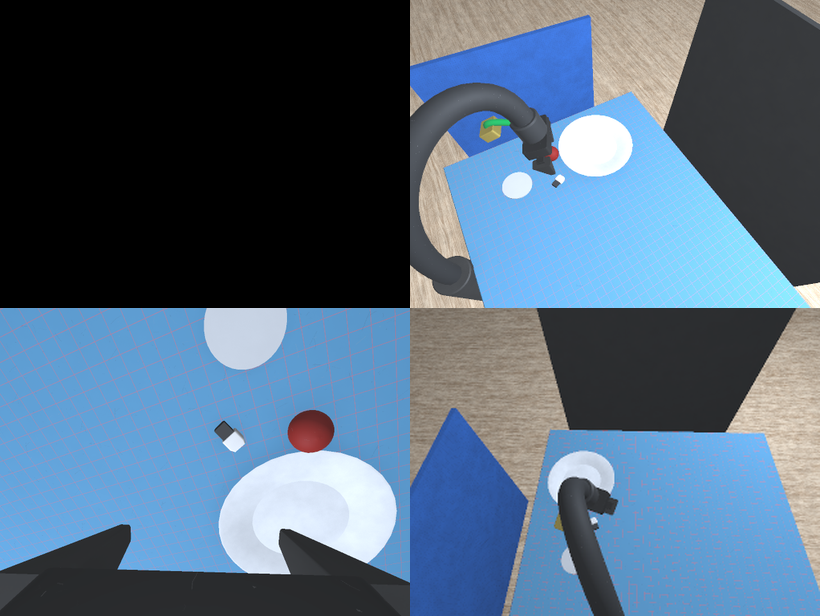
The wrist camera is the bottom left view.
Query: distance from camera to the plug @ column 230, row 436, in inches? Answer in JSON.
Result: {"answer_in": 11.1}
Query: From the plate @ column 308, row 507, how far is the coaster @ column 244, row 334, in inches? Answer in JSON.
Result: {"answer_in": 9.7}
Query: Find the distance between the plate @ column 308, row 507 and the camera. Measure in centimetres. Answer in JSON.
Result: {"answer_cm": 32.9}
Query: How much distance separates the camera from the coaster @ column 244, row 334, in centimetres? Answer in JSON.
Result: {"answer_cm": 24.5}
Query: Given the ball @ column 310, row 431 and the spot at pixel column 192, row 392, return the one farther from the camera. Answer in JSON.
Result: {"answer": "spot at pixel column 192, row 392"}
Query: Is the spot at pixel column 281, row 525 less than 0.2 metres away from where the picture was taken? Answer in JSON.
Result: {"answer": false}
